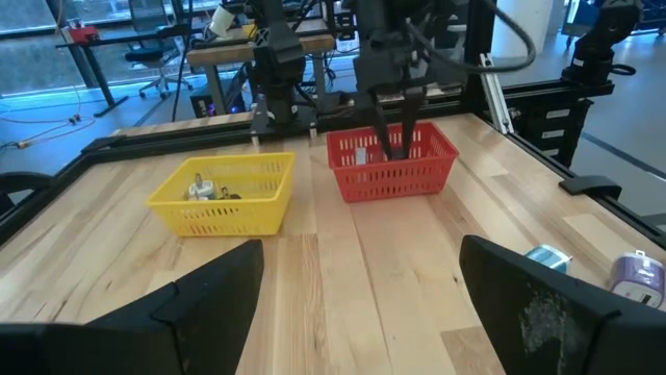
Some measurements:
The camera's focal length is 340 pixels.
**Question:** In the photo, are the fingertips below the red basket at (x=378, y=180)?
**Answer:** Yep.

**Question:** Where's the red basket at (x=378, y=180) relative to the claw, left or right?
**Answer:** The answer is right.

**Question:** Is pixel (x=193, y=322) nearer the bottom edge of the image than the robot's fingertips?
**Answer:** Yep.

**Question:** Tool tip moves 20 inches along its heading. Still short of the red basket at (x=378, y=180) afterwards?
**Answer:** Nope.

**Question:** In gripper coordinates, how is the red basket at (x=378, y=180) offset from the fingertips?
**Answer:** Shift 1.6 inches to the right, 2.8 inches down and 11.4 inches forward.

